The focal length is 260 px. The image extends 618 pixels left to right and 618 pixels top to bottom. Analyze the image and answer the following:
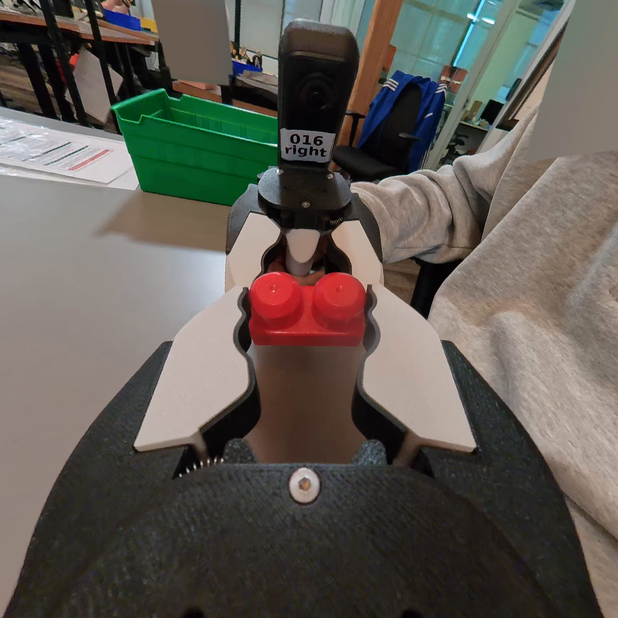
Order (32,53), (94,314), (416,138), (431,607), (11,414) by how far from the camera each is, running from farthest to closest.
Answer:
(32,53), (416,138), (94,314), (11,414), (431,607)

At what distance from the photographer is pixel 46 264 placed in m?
0.253

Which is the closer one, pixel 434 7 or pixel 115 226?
pixel 115 226

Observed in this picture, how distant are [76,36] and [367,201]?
125.93 inches

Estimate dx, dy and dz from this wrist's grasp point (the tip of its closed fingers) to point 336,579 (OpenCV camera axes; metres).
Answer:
(0.005, 0.051, -0.105)

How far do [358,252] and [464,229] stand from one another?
0.230 meters

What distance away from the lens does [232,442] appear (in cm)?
6.0

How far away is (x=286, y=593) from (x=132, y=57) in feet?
14.325

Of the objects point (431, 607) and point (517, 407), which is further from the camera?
point (517, 407)

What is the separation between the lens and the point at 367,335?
10.4 centimetres

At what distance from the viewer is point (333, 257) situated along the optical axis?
187 millimetres

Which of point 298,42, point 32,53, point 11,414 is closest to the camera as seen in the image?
point 298,42

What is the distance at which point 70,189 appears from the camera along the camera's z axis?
35.5 centimetres

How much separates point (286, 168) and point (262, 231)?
0.071 meters

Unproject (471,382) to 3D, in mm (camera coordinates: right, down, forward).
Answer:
(47, 21, 75)

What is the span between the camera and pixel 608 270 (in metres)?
0.184

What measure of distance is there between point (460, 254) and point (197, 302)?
13.13 inches

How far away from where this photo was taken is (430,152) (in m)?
3.382

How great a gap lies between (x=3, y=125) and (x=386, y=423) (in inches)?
29.61

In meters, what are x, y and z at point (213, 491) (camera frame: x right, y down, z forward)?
(-0.018, 0.035, 0.049)

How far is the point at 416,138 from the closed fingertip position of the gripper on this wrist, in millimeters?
2196

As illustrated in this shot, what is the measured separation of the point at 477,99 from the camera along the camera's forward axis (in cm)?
418.5

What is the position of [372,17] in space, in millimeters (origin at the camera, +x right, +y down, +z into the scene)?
(489, -2239, 1994)

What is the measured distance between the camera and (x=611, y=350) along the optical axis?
174mm

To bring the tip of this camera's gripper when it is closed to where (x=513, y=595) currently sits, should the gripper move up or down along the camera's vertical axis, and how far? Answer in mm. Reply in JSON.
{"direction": "down", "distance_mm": 52}

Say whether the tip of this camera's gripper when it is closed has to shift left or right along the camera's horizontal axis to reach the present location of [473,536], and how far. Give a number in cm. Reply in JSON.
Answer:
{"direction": "right", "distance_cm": 2.9}

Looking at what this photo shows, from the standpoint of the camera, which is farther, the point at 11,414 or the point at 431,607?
the point at 11,414
